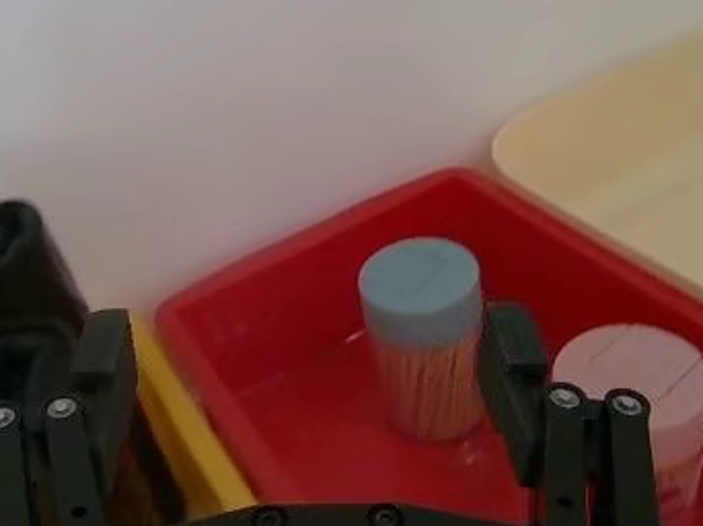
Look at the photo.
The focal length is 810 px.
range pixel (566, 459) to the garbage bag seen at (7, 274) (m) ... 0.184
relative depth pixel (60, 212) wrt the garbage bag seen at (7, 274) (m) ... 0.086
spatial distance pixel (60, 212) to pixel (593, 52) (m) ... 0.320
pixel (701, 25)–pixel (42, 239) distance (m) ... 0.441
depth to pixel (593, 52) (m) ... 0.485
